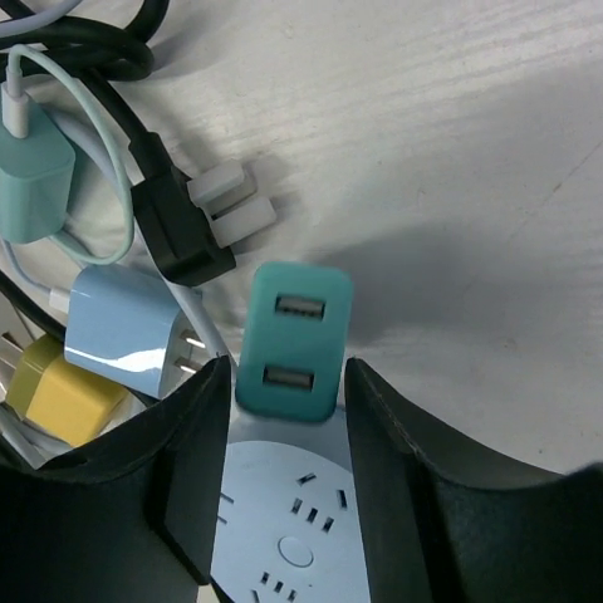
Suppose a light puff of air blows the teal USB charger plug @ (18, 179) slightly toward the camera's right. Do the teal USB charger plug and the white power strip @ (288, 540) end up closer together or further apart?
=> closer together
Which way, rightward or leftward in the camera's view, must the white power strip be slid to knock into the teal USB charger plug?
=> leftward
